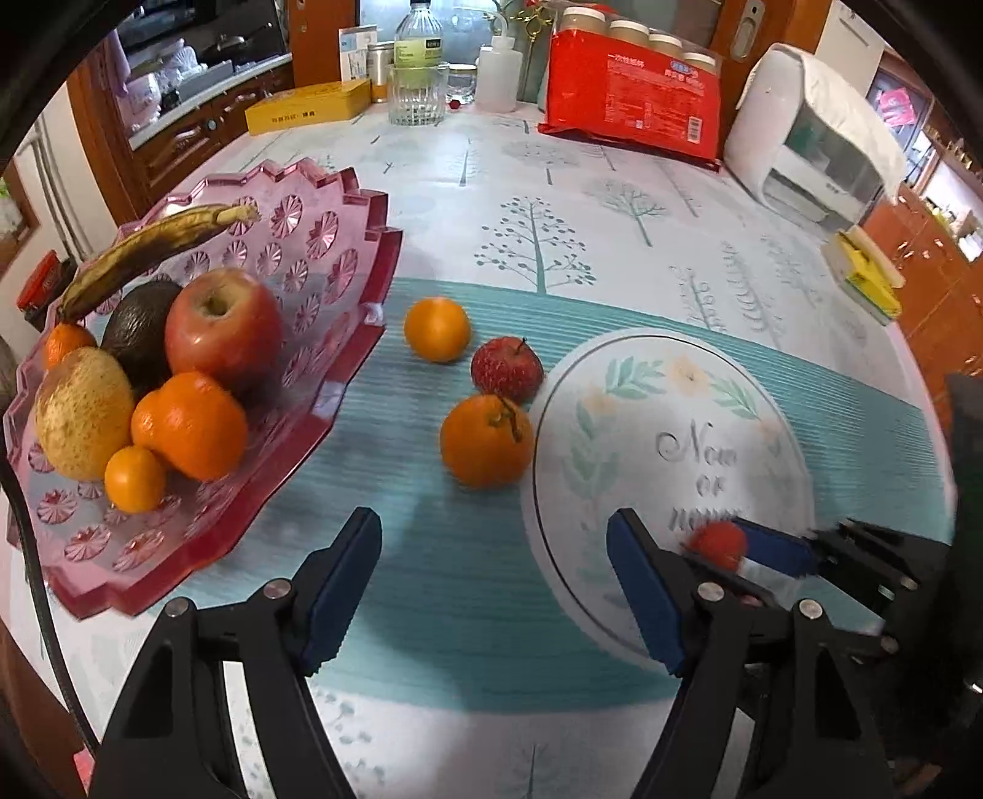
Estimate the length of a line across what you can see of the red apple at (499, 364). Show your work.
Actual span ≈ 3.4 cm
Edge pixels: (473, 357), (543, 377)
Span in pixels = √((543 - 473)² + (377 - 357)²) = 73 px
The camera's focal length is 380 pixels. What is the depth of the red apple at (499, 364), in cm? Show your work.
Distance = focal length × actual span / span in pixels = 380 × 3.4 / 73 = 17.7 cm
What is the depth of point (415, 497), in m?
0.164
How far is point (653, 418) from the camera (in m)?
0.197
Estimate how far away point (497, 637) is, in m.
0.139
